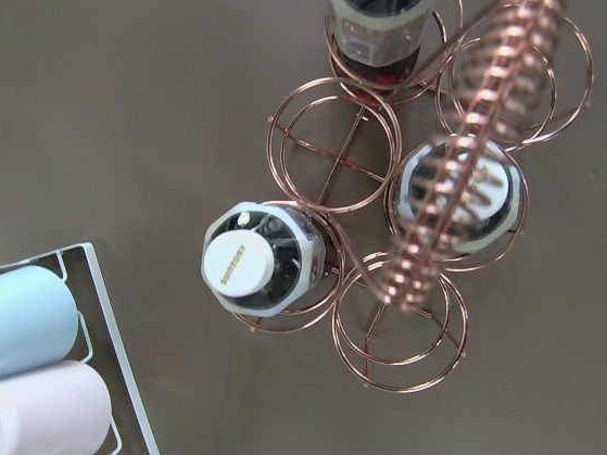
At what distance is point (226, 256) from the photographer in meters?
0.227

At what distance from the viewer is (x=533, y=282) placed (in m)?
0.421

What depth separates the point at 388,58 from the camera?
33.0 cm

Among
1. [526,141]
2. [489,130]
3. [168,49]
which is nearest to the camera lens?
[489,130]

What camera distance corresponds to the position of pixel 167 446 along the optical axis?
460mm

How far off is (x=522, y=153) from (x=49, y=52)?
418 mm

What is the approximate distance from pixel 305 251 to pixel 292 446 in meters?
0.264

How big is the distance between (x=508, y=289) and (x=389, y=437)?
0.164m

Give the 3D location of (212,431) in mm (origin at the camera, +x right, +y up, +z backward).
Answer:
(-82, -183, -456)

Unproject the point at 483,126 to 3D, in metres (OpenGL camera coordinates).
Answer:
(0.070, 0.039, -0.196)

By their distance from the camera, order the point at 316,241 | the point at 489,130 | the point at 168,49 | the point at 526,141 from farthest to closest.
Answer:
the point at 168,49 → the point at 526,141 → the point at 316,241 → the point at 489,130

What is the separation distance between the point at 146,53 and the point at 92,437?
1.012ft

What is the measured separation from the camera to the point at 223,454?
45.6cm

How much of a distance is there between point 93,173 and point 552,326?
0.416m

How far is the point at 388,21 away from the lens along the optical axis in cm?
27.9

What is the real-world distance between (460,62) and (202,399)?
14.43 inches

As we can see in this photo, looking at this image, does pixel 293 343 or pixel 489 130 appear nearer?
pixel 489 130

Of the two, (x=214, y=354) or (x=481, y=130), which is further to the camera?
(x=214, y=354)

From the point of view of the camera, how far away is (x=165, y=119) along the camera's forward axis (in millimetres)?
441

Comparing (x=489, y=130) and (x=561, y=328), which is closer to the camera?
(x=489, y=130)

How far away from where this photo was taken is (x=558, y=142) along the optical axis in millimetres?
413

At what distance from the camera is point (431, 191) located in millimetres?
203

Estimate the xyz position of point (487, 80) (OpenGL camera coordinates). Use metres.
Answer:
(0.072, 0.057, -0.196)
